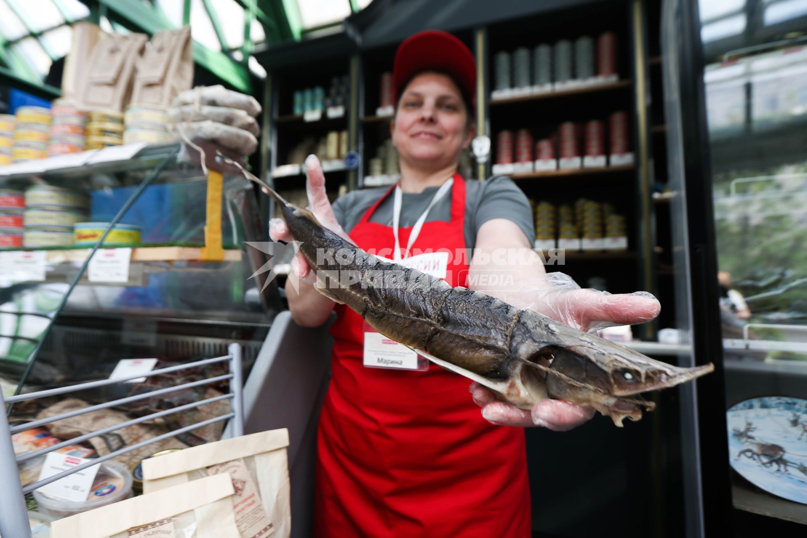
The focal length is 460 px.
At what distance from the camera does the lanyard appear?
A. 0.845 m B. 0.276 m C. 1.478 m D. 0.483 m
A
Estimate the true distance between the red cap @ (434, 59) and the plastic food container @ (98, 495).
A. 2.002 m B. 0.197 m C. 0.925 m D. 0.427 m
C
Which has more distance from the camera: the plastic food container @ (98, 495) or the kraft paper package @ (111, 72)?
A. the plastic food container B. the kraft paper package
B
